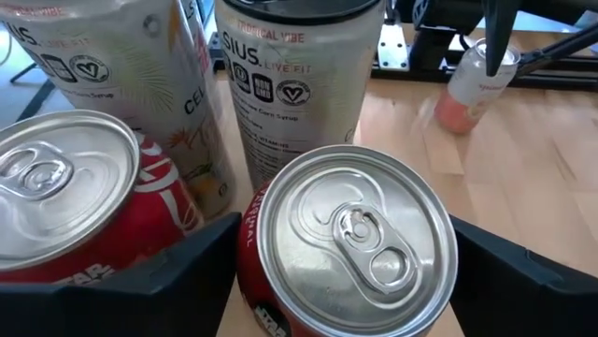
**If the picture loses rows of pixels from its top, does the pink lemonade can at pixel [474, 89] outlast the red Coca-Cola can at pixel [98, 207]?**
no

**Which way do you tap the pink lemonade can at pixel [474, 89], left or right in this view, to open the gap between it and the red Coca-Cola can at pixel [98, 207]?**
right

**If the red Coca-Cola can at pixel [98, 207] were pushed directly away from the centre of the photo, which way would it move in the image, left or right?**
left

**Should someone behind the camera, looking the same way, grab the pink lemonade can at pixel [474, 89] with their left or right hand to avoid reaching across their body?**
right

